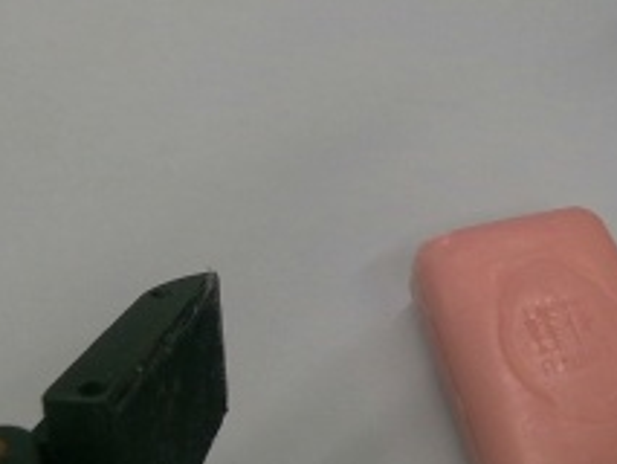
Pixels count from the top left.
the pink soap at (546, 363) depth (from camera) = 5.3 inches
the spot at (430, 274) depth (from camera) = 6.1 inches
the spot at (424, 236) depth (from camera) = 7.6 inches
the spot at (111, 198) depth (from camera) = 8.2 inches
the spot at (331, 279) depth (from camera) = 7.3 inches
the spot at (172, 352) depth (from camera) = 3.1 inches
